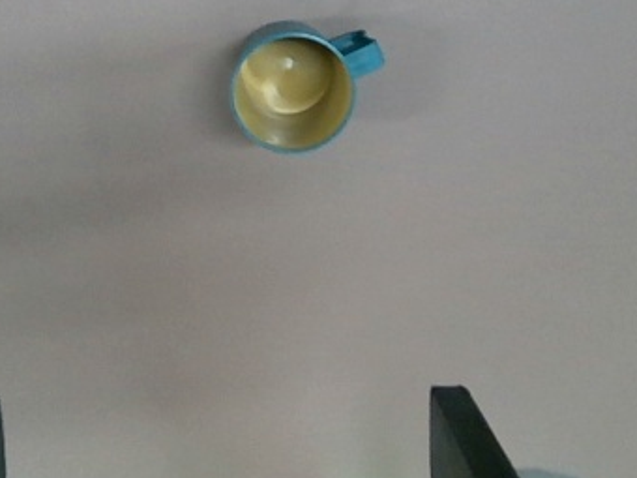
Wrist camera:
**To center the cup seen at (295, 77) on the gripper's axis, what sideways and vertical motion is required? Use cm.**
Move 3.8 centimeters to the right and 5.9 centimeters up.

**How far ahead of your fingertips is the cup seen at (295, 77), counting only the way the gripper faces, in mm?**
About 407 millimeters, forward only.

